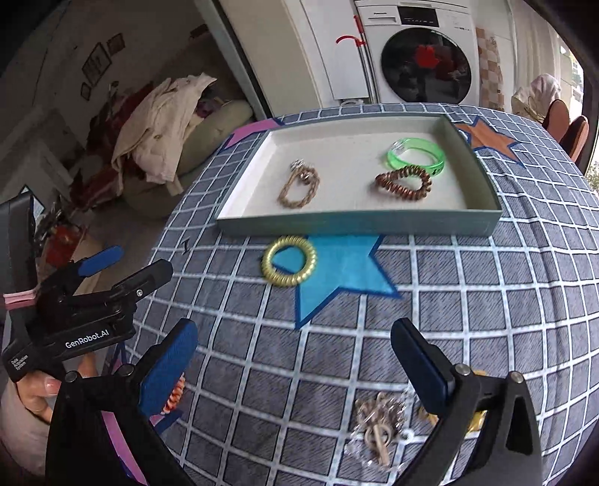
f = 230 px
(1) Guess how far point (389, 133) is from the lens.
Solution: Maybe 29.2 cm.
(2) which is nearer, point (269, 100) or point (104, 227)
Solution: Closer: point (269, 100)
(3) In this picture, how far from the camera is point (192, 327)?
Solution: Approximately 9.5 cm.
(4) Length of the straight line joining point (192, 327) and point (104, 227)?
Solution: Somewhere around 283.2 cm.
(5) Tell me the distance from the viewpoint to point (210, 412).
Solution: Roughly 15.5 cm from the viewpoint.
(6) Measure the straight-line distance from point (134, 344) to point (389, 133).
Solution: That's roughly 46.4 cm.
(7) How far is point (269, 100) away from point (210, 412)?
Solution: It comes to 118.9 cm.
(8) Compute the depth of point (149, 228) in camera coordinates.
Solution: Its depth is about 148.5 cm.
